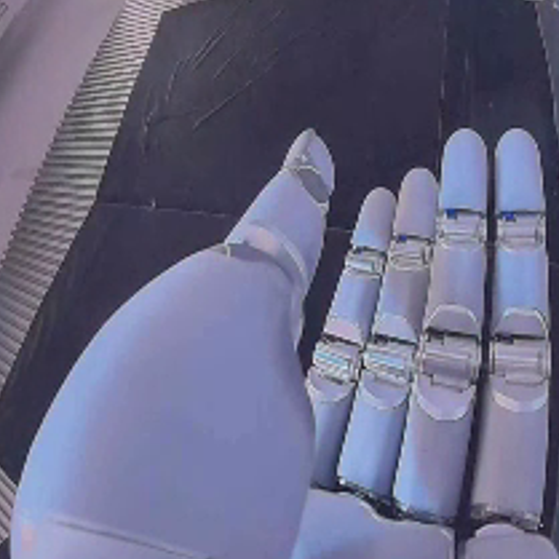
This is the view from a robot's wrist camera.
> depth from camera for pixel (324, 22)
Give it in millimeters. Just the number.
972
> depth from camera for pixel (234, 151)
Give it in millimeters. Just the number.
919
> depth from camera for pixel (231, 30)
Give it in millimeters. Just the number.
1108
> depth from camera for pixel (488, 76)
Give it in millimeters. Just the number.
727
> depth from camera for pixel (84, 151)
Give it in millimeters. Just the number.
1278
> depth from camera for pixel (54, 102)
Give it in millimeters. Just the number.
1537
